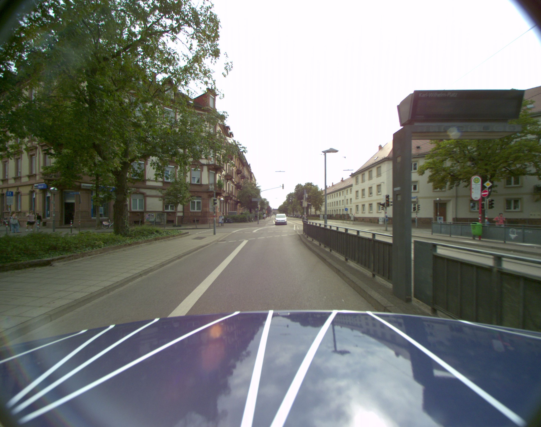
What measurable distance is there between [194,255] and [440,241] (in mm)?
13296

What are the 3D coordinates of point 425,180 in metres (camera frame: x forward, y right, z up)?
(27.75, 22.42, 5.18)

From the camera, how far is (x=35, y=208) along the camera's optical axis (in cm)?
2034

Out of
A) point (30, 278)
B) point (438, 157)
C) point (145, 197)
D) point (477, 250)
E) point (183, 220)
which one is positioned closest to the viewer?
point (30, 278)

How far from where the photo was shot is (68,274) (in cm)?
499

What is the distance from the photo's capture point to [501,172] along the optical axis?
19.2 metres

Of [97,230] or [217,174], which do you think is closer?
[97,230]

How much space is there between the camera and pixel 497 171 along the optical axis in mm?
19486

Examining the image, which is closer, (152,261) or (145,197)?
(152,261)

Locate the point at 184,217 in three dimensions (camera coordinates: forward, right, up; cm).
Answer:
(2500, -1148, -20)

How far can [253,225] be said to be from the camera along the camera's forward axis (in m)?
28.4

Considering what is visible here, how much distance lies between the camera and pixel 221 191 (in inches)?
1073

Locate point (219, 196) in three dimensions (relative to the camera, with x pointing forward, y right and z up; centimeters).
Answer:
(2796, -773, 281)

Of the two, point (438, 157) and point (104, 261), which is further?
point (438, 157)

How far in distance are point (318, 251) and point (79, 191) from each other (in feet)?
76.2

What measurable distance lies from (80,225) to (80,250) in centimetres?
1706

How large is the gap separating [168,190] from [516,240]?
25.0 m

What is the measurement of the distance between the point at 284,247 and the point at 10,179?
33590mm

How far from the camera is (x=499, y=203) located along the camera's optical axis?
78.9 ft

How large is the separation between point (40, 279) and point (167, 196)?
673 inches

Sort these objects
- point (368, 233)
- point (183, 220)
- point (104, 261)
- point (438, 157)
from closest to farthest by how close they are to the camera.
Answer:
point (104, 261) → point (368, 233) → point (183, 220) → point (438, 157)

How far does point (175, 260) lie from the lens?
6919 millimetres

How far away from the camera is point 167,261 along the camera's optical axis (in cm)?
672
